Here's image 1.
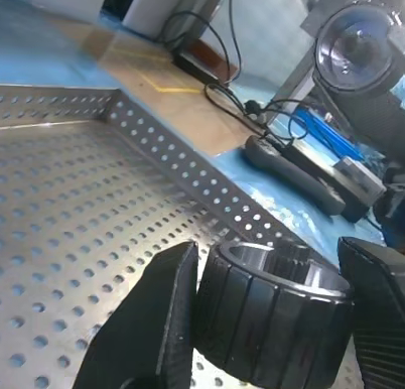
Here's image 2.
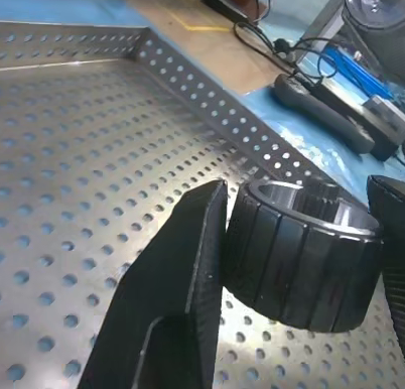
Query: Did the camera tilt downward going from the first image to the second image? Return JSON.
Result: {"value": "yes"}
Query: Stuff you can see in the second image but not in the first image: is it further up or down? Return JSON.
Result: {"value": "down"}
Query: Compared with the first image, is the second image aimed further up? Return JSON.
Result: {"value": "no"}
